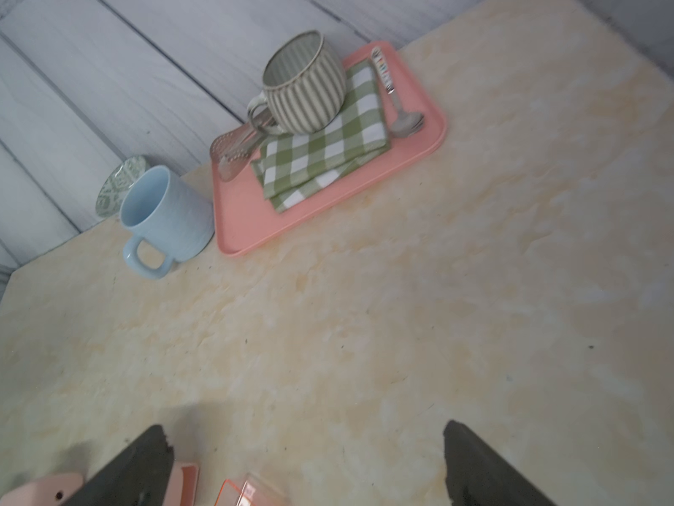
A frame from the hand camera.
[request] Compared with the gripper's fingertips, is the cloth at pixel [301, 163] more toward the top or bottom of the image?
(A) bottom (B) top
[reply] B
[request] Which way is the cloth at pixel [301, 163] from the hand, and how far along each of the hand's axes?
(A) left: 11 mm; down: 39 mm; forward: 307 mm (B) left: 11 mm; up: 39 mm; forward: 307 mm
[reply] B
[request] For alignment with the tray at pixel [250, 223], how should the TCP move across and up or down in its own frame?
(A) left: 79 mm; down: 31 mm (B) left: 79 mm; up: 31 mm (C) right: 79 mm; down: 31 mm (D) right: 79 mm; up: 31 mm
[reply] A
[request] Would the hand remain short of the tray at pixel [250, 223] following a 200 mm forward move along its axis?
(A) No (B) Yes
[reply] B
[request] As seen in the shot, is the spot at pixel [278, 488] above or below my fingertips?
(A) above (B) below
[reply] B
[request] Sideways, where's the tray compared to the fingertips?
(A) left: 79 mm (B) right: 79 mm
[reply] A
